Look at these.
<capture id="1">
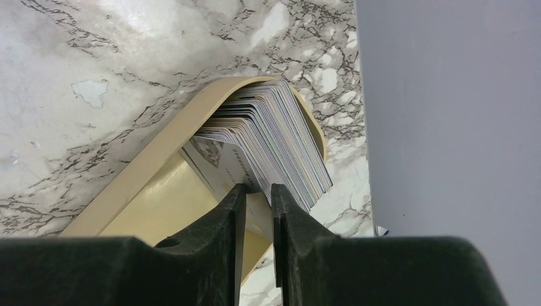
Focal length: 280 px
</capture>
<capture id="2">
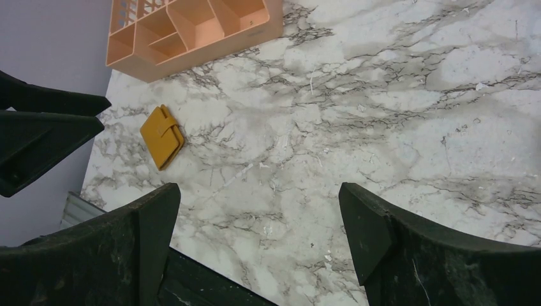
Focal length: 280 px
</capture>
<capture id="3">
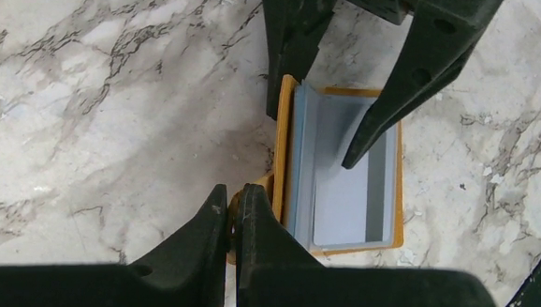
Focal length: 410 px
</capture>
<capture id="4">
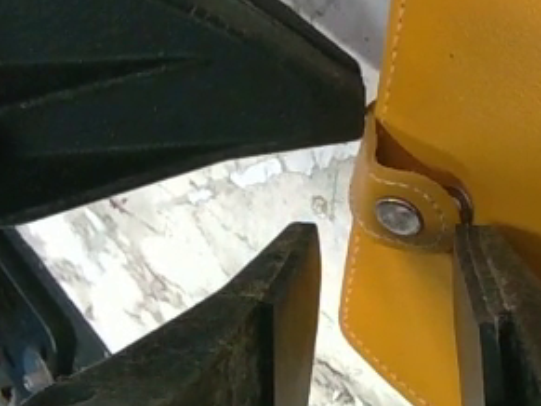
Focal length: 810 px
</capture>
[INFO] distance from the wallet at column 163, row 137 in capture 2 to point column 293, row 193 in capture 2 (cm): 27.5
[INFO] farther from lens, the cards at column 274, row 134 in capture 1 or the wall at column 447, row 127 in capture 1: wall
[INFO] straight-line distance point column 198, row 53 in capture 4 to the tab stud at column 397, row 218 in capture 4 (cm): 4.9
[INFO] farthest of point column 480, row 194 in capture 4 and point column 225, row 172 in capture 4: point column 225, row 172 in capture 4
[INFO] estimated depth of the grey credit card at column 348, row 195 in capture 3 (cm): 24.5
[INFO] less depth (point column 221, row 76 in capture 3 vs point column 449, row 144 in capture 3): point column 221, row 76 in capture 3
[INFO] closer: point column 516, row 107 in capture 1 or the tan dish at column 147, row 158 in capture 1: tan dish at column 147, row 158 in capture 1
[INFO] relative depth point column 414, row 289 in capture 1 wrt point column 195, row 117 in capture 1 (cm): -11.8
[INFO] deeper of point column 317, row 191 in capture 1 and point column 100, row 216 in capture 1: point column 317, row 191 in capture 1
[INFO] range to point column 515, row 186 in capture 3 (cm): 30.9
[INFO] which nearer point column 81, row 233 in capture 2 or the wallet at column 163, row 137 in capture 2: point column 81, row 233 in capture 2
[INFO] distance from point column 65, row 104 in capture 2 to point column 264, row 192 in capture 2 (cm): 26.0
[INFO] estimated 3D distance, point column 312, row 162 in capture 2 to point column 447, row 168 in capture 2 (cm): 15.3
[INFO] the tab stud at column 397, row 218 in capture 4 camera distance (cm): 15.6
